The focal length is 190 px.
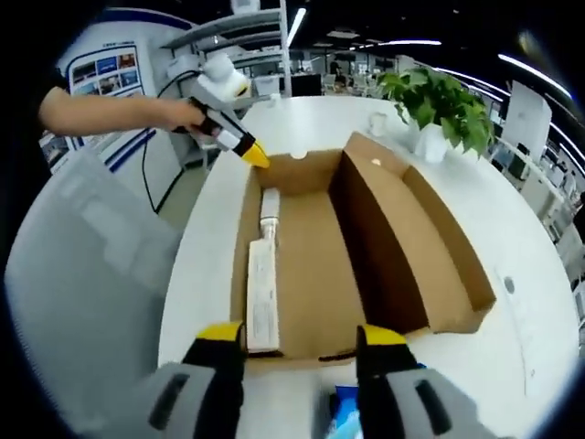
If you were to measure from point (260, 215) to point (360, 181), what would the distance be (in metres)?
0.16

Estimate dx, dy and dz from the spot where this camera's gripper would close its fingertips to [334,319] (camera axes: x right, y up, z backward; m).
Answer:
(0.027, -0.041, -0.077)

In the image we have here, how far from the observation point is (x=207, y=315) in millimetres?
214

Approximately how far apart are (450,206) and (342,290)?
1.073ft

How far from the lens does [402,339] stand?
0.08 m

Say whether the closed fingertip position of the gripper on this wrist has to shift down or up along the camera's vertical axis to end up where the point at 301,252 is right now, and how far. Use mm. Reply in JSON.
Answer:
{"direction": "up", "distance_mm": 31}

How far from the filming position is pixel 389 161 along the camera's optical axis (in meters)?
0.33

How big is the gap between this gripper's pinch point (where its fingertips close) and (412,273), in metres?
0.09

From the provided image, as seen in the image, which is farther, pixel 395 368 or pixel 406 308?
pixel 406 308

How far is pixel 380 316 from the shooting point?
19.3 centimetres

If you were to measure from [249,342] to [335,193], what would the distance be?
285 mm

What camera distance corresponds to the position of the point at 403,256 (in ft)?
0.52

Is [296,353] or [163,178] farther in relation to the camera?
[163,178]

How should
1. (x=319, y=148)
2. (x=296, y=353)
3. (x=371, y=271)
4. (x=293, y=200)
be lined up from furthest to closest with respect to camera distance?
(x=319, y=148) → (x=293, y=200) → (x=371, y=271) → (x=296, y=353)

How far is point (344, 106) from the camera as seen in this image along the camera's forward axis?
93.2 centimetres

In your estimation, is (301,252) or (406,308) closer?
(406,308)

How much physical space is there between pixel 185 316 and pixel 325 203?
0.29 metres

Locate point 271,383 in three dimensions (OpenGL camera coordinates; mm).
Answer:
(-32, -158, -160)

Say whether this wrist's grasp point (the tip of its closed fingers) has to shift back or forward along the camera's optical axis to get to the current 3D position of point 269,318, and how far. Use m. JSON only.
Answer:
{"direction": "forward", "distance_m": 0.022}

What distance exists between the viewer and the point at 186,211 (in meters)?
1.57

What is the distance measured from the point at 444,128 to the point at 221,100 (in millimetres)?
491

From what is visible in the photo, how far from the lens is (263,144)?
55.0cm

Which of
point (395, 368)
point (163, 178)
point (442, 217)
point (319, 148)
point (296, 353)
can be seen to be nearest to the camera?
point (395, 368)

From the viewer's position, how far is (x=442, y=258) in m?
0.21

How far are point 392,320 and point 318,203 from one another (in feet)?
0.75

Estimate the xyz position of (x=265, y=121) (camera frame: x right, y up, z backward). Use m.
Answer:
(-0.158, 0.513, -0.746)

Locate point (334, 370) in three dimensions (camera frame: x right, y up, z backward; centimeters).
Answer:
(3.6, -14.4, -16.8)
